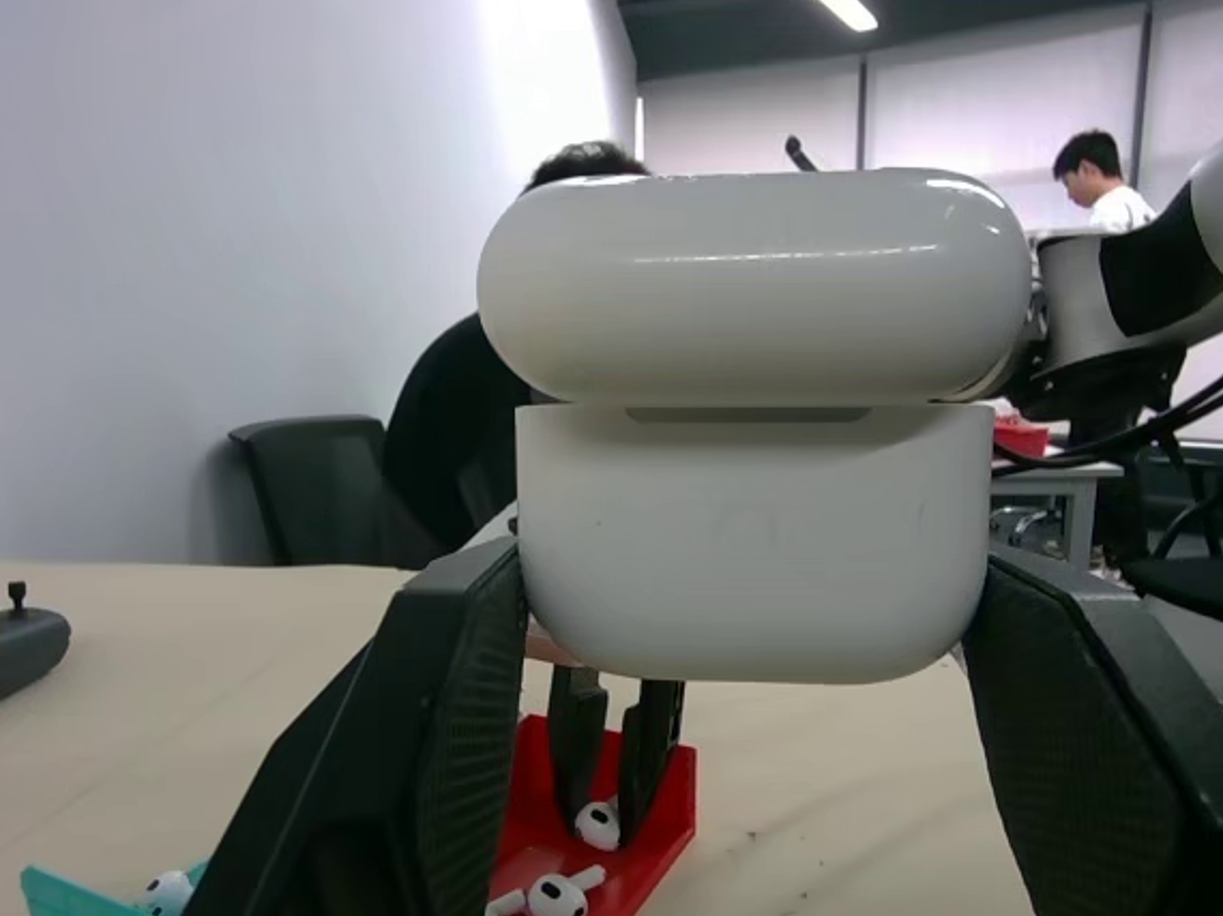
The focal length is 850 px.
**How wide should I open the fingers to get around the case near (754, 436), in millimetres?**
27 mm.

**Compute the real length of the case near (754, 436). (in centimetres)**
5.0 cm.

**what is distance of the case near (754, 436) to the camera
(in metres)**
0.086 m.

